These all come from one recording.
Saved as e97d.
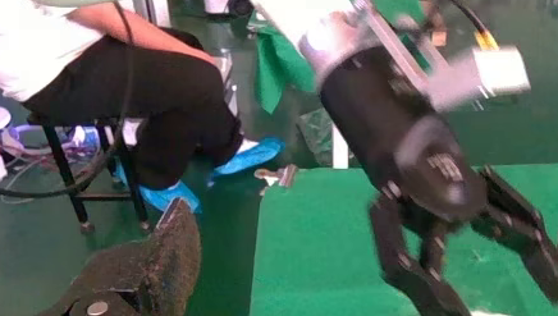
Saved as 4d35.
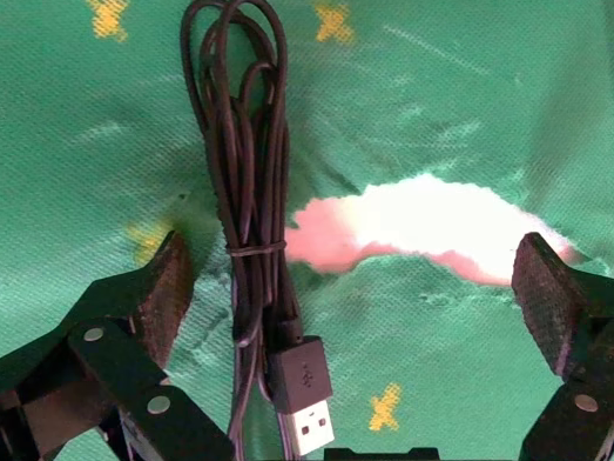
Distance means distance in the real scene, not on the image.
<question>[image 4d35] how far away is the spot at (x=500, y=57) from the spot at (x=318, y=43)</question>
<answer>Measured point to point, the spot at (x=318, y=43) and the spot at (x=500, y=57) are 62 mm apart.</answer>
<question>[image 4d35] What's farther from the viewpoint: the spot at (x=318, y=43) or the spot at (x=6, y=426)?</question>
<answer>Of the spot at (x=318, y=43) and the spot at (x=6, y=426), the one with the larger depth is the spot at (x=318, y=43).</answer>
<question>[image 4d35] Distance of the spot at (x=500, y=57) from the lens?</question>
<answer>Looking through the camera, the spot at (x=500, y=57) is about 168 mm away.</answer>
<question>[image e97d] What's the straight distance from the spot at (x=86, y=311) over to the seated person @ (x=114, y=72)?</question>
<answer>The spot at (x=86, y=311) and the seated person @ (x=114, y=72) sit about 802 mm from each other.</answer>
